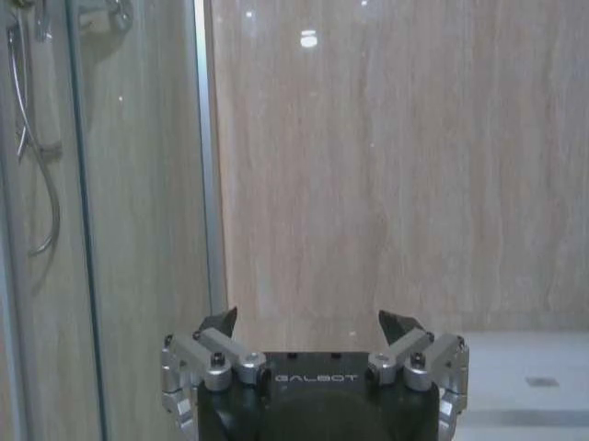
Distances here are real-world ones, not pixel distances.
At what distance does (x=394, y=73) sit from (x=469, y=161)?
22.5 centimetres

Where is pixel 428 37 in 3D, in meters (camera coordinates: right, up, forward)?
(0.288, 0.313, 0.657)

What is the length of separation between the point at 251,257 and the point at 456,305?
492 mm

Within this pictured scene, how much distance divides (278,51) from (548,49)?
591 millimetres

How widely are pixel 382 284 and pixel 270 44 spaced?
19.76 inches

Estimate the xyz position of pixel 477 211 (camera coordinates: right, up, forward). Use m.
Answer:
(0.404, 0.020, 0.669)

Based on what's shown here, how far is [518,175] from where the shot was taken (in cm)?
65.5

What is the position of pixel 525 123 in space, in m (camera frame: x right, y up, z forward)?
(0.497, 0.166, 0.646)

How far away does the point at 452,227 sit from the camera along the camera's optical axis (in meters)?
0.68

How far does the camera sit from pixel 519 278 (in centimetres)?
67.0

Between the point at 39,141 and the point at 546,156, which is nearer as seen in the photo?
the point at 546,156

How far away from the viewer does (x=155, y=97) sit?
693 millimetres

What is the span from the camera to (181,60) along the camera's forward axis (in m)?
0.69

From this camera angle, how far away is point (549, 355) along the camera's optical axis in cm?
51.8

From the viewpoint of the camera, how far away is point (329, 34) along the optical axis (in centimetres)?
68.0

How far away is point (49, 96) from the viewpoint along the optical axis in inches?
27.96

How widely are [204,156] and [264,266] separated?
0.796ft

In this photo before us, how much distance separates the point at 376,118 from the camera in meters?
0.68

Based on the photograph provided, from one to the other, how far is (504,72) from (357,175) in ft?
1.18
